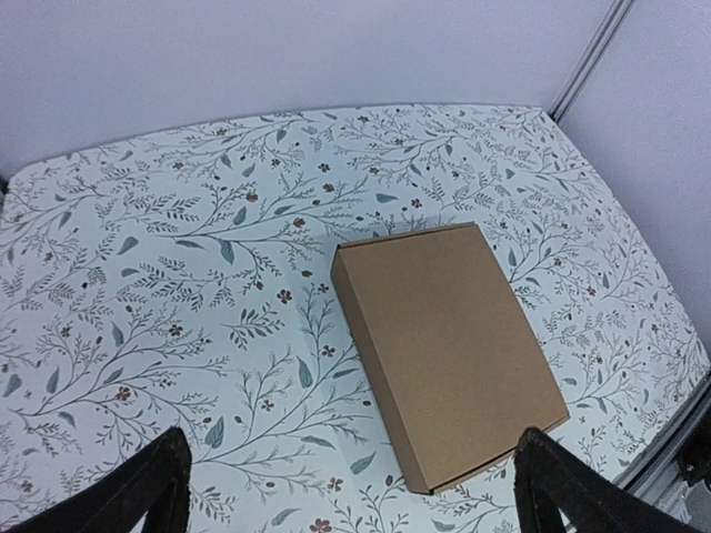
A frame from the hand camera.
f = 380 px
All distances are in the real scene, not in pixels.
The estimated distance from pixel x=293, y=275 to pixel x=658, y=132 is 30.7 inches.
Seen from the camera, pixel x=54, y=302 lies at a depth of 14.0 inches.
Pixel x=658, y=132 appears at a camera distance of 23.0 inches.
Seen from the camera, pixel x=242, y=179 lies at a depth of 19.7 inches.
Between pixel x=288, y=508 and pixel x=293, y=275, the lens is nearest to pixel x=288, y=508.
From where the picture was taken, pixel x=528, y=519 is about 3.1 inches away.
